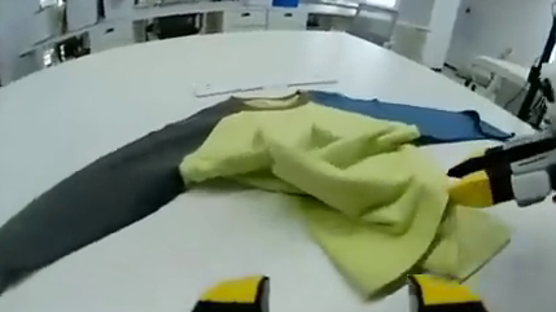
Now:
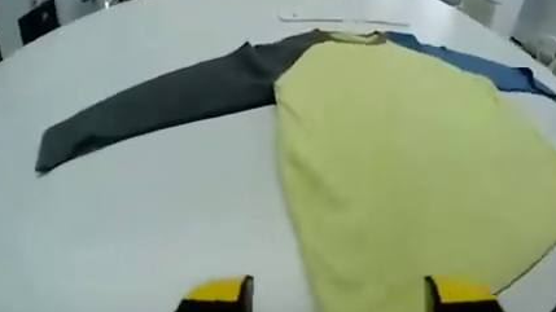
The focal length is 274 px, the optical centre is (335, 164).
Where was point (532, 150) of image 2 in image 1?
[489, 222]
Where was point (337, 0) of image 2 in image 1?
[259, 59]
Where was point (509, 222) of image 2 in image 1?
out of view
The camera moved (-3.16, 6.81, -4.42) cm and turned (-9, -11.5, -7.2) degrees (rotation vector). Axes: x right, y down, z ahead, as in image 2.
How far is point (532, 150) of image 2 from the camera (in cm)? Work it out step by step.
Match in image 1: (489, 222)
Lens distortion: too large to triangulate
Estimated depth ~ 28.5 cm
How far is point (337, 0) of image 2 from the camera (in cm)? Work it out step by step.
Match in image 1: (259, 59)
Lens distortion: too large to triangulate
Estimated depth ~ 64.4 cm
